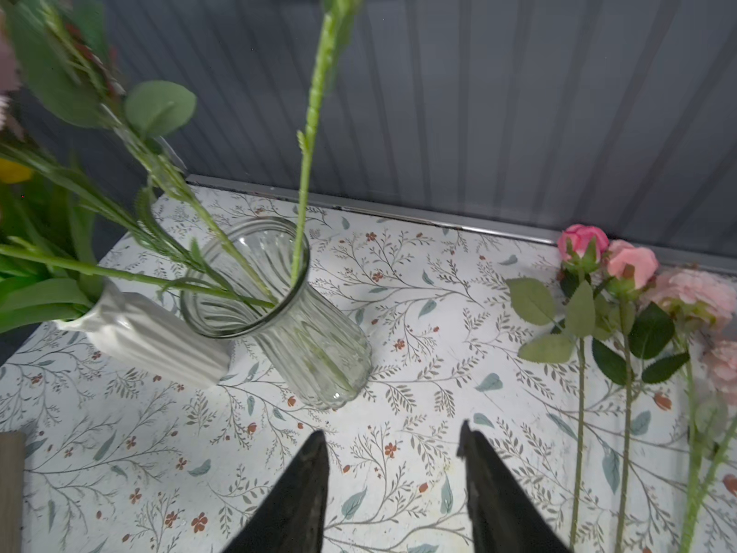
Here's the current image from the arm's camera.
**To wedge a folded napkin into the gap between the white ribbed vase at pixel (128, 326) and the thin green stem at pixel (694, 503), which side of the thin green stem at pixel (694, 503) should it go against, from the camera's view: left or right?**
Left.

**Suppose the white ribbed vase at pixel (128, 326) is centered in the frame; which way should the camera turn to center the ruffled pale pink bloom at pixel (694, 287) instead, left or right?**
Right.

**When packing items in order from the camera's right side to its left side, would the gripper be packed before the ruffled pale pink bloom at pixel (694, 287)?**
No.

